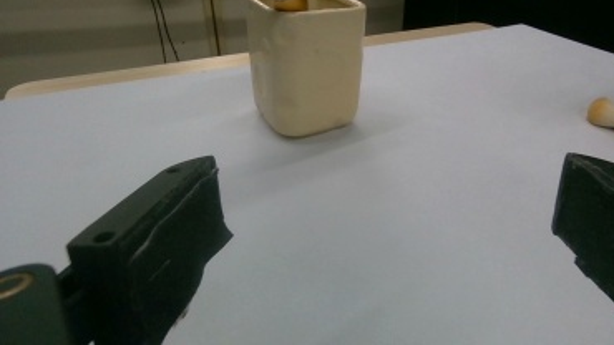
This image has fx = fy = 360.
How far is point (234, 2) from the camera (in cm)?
145.8
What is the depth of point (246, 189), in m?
0.260
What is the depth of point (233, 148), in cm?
30.1
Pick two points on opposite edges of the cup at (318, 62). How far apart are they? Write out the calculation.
True span ≈ 9.4 cm
Edges: (251, 62), (360, 62)
Span in pixels = 360 - 251 = 109 px
